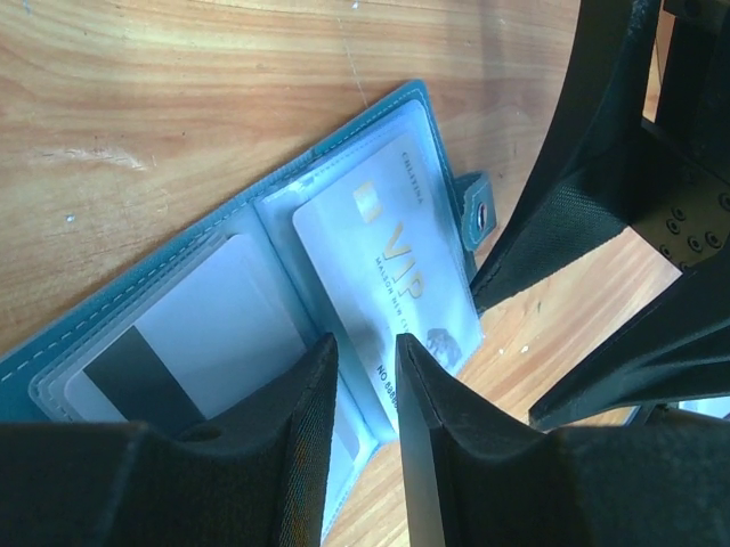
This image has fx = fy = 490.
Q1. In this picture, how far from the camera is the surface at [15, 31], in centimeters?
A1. Approximately 9 cm.

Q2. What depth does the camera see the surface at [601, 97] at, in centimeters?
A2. Approximately 15 cm.

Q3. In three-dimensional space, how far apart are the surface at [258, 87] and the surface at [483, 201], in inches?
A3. Approximately 4 in.

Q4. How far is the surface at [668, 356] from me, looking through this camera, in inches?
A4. Approximately 6 in.

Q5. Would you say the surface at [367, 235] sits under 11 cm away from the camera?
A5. No.

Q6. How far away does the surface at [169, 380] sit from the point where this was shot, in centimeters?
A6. Approximately 11 cm.

